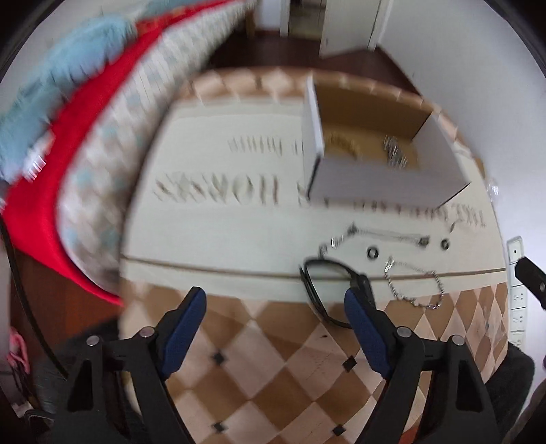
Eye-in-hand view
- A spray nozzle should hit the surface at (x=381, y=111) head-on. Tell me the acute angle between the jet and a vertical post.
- 87°
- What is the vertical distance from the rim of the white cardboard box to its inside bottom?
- 2.7 inches
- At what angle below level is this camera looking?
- 68°
